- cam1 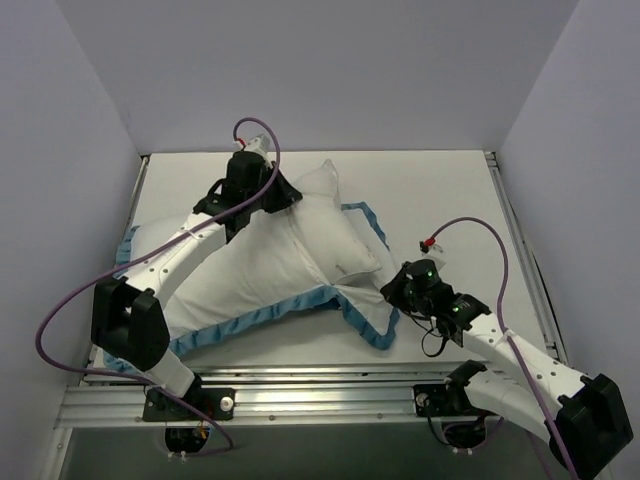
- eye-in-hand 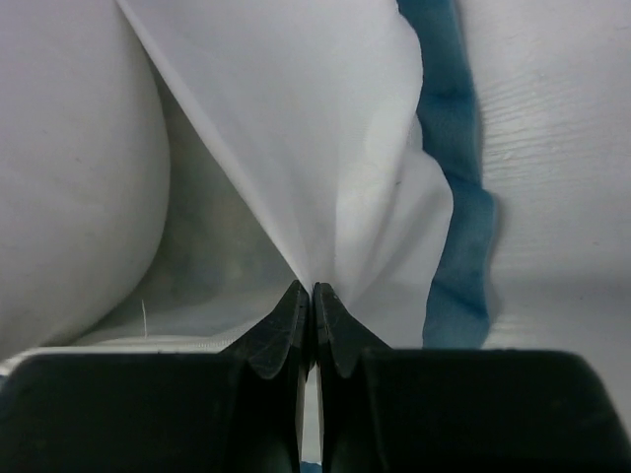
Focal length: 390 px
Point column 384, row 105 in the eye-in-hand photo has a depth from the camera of 16.7 cm.
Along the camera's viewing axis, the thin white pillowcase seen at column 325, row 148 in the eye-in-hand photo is 17.3 cm out.
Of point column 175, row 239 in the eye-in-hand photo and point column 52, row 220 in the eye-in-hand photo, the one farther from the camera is point column 175, row 239 in the eye-in-hand photo.
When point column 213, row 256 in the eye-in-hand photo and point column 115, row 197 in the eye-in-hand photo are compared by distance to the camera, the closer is point column 115, row 197 in the eye-in-hand photo.
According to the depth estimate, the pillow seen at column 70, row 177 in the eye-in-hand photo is 14.3 cm from the camera.
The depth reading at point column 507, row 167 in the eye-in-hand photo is 18.5 cm.
